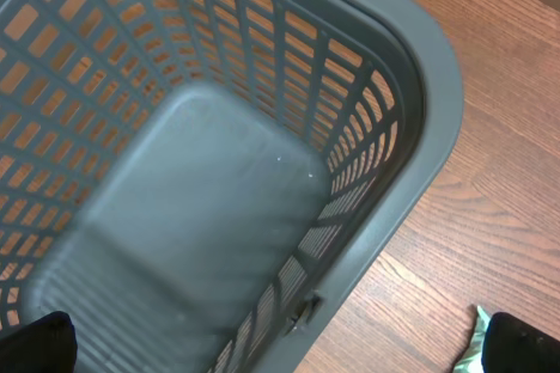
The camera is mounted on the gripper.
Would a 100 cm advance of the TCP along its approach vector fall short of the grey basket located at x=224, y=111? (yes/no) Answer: no
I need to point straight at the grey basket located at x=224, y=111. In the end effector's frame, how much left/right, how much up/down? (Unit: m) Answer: left by 0.059 m, down by 0.042 m
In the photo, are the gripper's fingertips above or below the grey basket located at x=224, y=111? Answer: below
